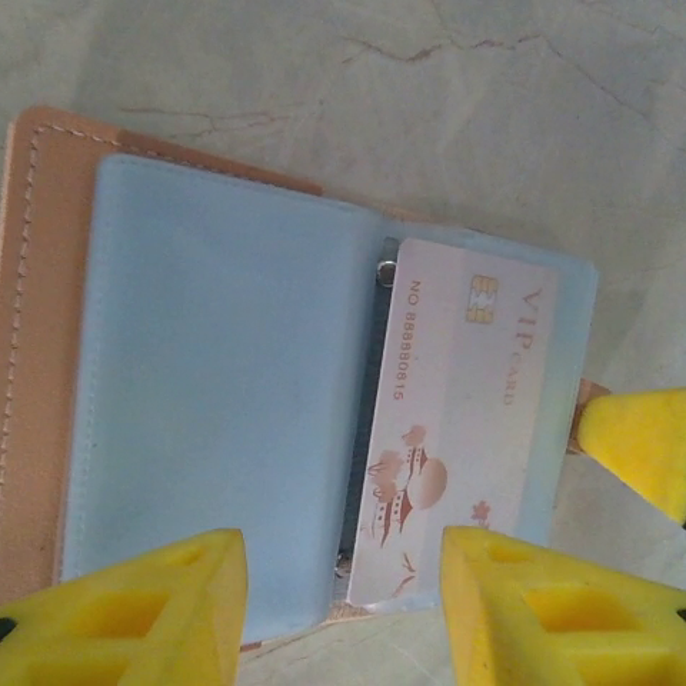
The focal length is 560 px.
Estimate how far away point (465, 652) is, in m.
0.08
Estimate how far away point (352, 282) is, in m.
0.12
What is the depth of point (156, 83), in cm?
10.4
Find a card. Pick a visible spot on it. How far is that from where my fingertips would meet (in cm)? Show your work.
Where the fingertips would meet: at (342, 557), depth ≈ 9.3 cm
Card: at (470, 313), depth ≈ 13.4 cm
Ahead = object depth − fingertip depth = 13.4 − 9.3 = 4.1 cm
Right of the fingertips ≈ 3.1 cm
Down from the fingertips ≈ -4.3 cm
Distance = √(ahead² + right² + down²) = √(4.1² + 3.1² + (-4.3)²) = 6.7 cm
